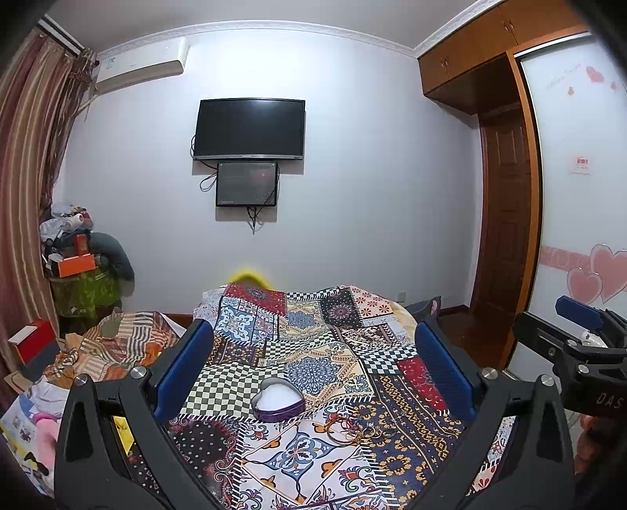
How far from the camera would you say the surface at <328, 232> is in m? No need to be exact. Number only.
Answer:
1.7
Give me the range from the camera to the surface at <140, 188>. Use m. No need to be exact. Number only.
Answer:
1.3
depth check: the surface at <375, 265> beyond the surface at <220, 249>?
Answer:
yes
